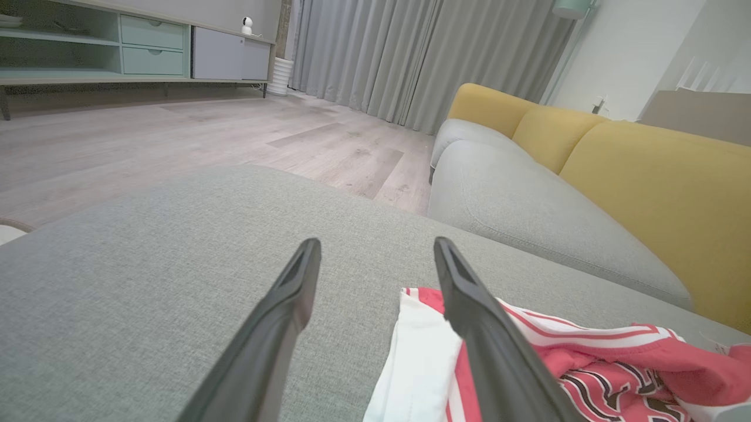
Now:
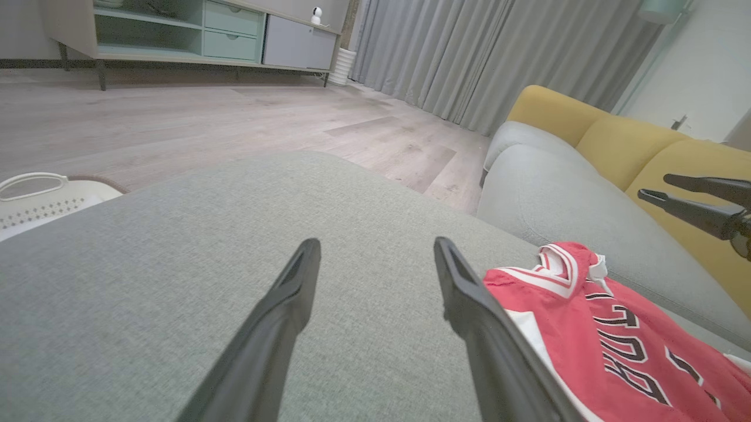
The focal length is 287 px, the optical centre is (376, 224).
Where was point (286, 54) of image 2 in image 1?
[218, 66]
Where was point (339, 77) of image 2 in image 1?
[278, 87]
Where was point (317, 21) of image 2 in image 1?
[248, 31]
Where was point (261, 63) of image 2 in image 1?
[191, 78]
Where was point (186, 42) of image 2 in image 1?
[103, 60]
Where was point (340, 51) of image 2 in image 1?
[276, 61]
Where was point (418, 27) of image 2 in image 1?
[353, 34]
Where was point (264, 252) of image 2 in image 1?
[183, 285]
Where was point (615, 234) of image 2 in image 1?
[553, 215]
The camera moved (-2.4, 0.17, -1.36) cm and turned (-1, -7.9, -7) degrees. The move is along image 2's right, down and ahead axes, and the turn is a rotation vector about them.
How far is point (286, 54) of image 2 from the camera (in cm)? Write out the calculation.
In image 1: (218, 66)
Lens distortion: small
Without the rotation = (218, 66) rotated by (1, 7.9, 7) degrees = (284, 54)
Parallax in x = 284 - 286 = -2 px, too small to triangulate
Depth by eye ~ 213.5 cm
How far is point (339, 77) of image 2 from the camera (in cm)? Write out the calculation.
In image 1: (278, 87)
Lens distortion: small
Without the rotation = (278, 87) rotated by (1, 7.9, 7) degrees = (337, 77)
Parallax in x = 337 - 339 = -2 px, too small to triangulate
Depth by eye ~ 305.2 cm
